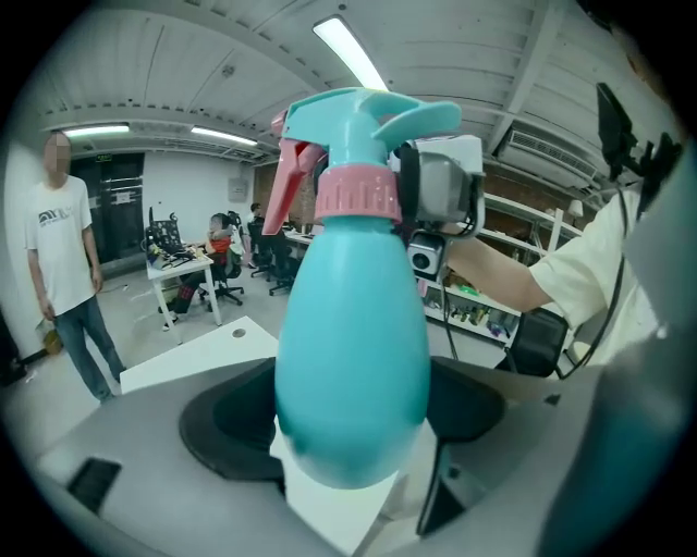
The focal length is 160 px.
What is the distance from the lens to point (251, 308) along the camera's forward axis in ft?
6.810

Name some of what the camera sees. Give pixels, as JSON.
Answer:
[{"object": "teal spray bottle", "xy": [350, 358]}]

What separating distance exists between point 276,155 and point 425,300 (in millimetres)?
5182

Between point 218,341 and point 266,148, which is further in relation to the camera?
point 266,148

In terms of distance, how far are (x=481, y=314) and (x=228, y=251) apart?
3622 mm

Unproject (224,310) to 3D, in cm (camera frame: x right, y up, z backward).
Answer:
(-164.5, -44.5, -190.1)

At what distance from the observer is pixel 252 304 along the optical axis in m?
2.172

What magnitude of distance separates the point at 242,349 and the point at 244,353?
22mm

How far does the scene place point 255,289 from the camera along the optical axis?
256.2cm

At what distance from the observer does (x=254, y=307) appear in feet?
6.932

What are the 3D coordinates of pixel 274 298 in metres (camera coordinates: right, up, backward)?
(-1.115, -0.325, -2.419)

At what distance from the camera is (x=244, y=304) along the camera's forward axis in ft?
7.028

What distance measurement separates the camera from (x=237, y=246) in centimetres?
179.2

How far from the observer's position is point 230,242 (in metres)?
1.733

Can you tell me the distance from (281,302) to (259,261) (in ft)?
3.205

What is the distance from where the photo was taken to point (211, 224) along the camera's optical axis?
1.576 m
